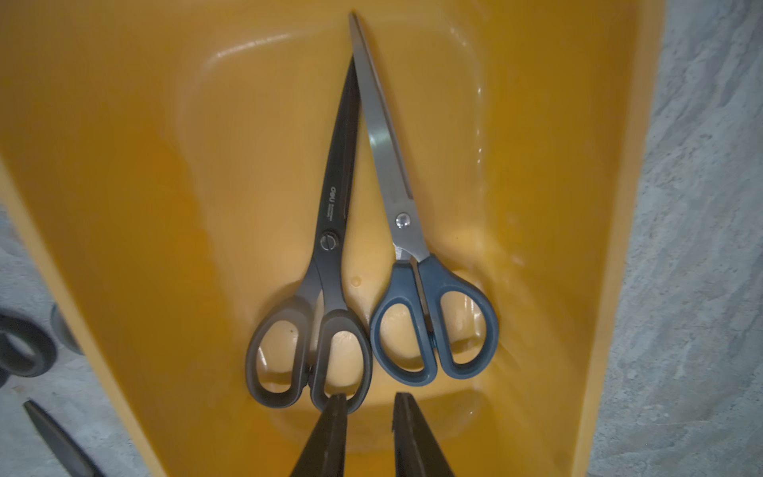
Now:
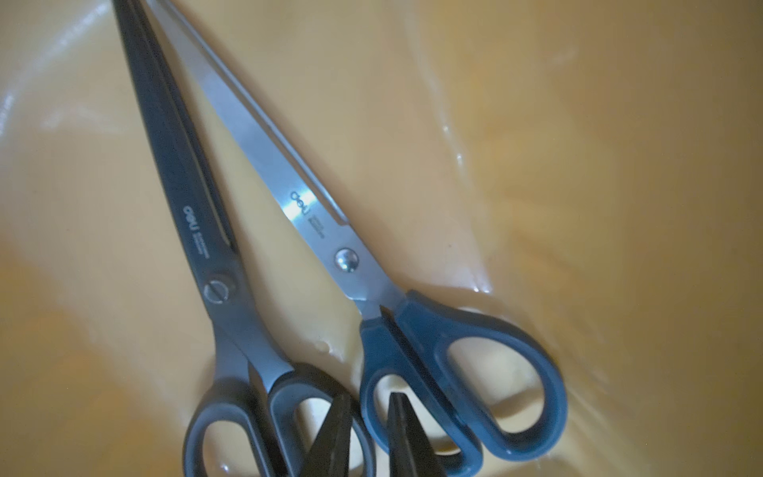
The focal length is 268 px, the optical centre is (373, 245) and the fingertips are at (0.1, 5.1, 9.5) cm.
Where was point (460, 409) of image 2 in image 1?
[436, 336]
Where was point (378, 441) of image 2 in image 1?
[375, 353]
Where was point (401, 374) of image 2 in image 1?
[407, 304]
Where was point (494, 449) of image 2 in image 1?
[446, 368]
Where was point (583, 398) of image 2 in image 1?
[506, 346]
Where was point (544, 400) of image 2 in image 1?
[483, 344]
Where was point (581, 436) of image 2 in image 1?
[499, 374]
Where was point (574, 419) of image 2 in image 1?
[496, 361]
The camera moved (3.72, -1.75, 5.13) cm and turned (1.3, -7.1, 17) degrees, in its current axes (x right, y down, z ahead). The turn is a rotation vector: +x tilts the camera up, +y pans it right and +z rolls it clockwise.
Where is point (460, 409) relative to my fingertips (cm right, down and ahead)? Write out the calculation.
Same point in image 1: (436, 336)
Lens distortion: small
Corrected for the turn = (436, 336) rotated by (-1.3, 7.1, -17) degrees = (499, 318)
Shift in y = 318 − 409 = -91 px
Pixels from centre = 318 − 245 = 73 px
Depth = (focal length × move down − pixels from centre × move ahead) ÷ shift = (268 × (-1.75) − 73 × 5.13) ÷ (-91) = (-469 − 374.49) ÷ (-91) = -843.49 ÷ (-91) = 9.3 cm
Right of the camera ≈ 3.0 cm
Down from the camera ≈ 5.3 cm
From the fingertips = (right, down, depth) − fingertips = (3.0, 5.3, 9.3) − (0.1, 5.1, 9.5) = (2.9, 0.2, -0.2) cm
Between the fingers? maybe
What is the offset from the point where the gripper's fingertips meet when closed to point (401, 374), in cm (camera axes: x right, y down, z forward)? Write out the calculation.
Same point in image 1: (407, 304)
Lens distortion: small
Corrected for the turn = (407, 304) rotated by (-1.3, 7.1, -17) degrees = (459, 294)
Shift in y = 294 − 374 = -80 px
Pixels from centre = 294 − 245 = 49 px
Depth = (focal length × move down − pixels from centre × move ahead) ÷ shift = (268 × (-1.75) − 49 × 5.13) ÷ (-80) = (-469 − 251.37) ÷ (-80) = -720.37 ÷ (-80) = 9.0 cm
Right of the camera ≈ 0.9 cm
Down from the camera ≈ 4.0 cm
From the fingertips = (right, down, depth) − fingertips = (0.9, 4.0, 9.0) − (0.1, 5.1, 9.5) = (0.8, -1.1, -0.5) cm
Between the fingers? maybe
